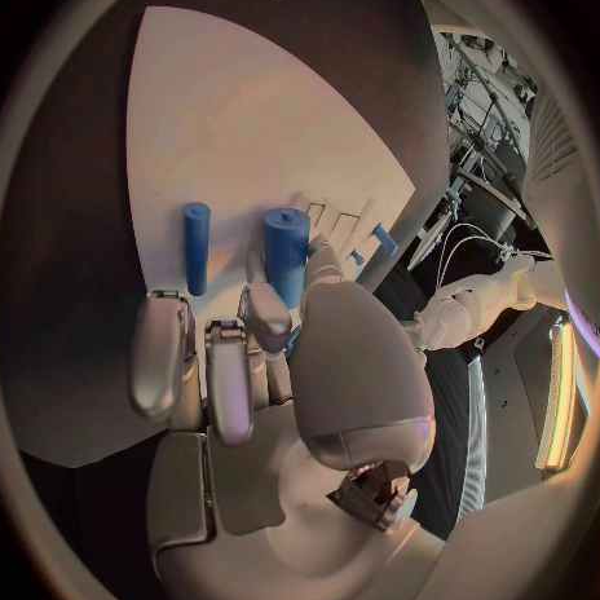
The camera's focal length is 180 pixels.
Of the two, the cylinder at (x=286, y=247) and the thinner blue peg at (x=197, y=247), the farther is the cylinder.
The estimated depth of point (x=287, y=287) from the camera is 13 cm.
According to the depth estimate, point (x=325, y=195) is 14 cm from the camera.
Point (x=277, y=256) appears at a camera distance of 11 cm.
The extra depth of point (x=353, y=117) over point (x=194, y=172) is 3 cm.
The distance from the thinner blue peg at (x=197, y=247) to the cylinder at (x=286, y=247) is 5 cm.
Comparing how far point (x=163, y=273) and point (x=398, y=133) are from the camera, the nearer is point (x=163, y=273).
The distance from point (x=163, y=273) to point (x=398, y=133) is 25 cm.
